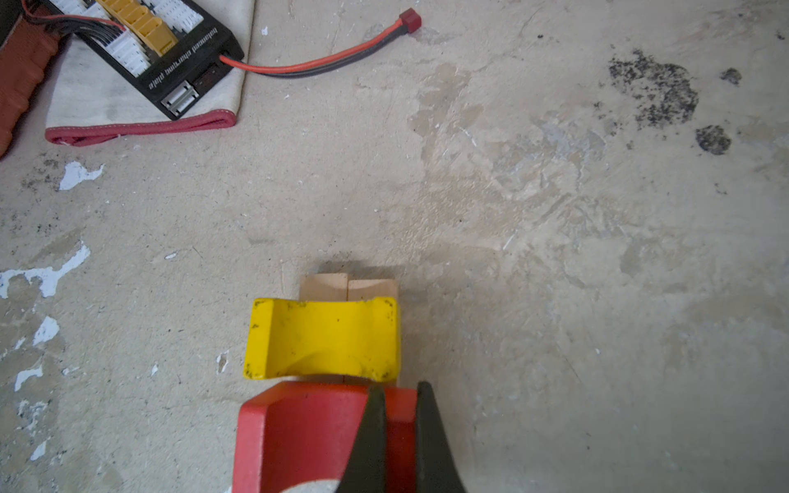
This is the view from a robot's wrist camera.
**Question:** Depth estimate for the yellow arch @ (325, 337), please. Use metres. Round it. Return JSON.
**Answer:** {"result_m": 0.11}

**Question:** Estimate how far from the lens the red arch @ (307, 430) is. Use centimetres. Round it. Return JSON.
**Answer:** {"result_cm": 10}

